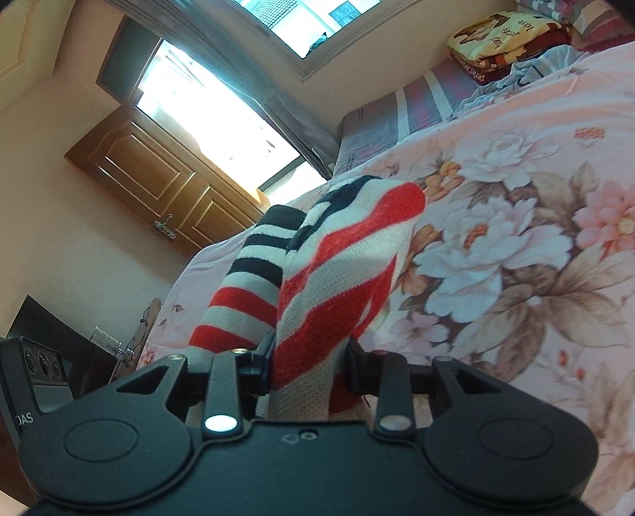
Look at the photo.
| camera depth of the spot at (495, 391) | 2.6 inches. |
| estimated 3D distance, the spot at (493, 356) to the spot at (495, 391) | 5.0 inches. |
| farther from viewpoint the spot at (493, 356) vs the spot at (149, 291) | The spot at (149, 291). |
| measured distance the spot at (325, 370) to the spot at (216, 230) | 90.5 inches. |
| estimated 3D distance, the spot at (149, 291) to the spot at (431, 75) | 86.9 inches. |
